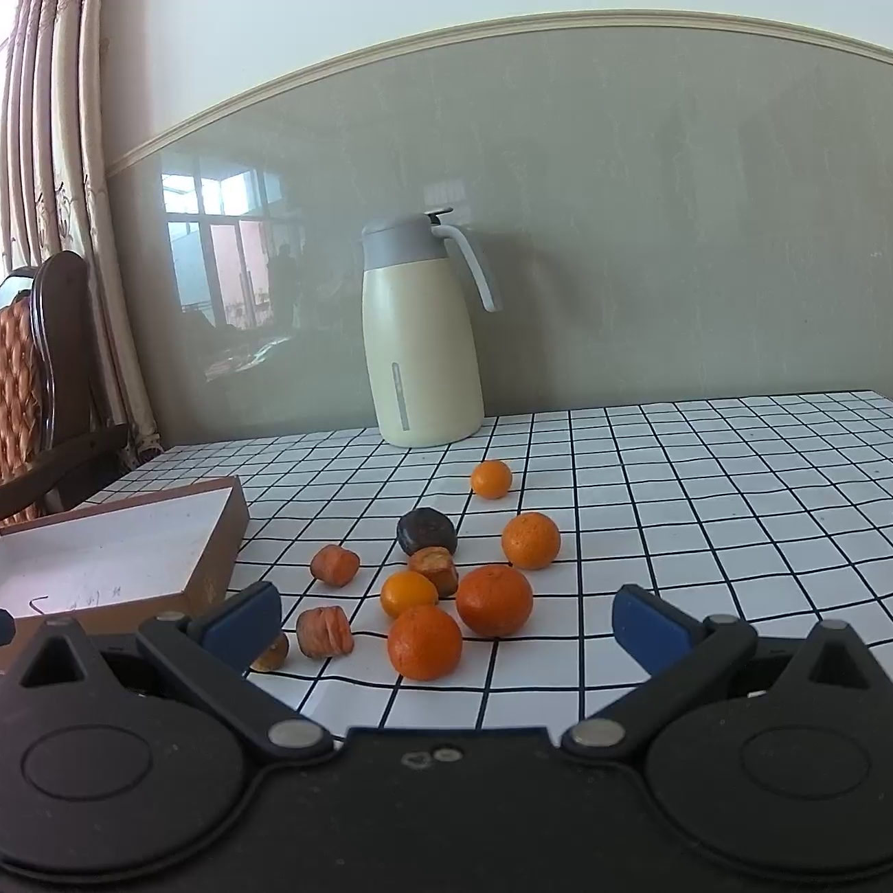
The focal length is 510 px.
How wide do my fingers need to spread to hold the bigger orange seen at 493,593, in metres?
Close to 0.042 metres.
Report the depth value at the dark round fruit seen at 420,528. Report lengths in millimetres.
Roughly 364 millimetres.
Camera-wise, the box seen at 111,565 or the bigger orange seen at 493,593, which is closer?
The bigger orange is the nearer one.
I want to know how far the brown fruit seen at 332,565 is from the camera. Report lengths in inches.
13.5 inches from the camera.
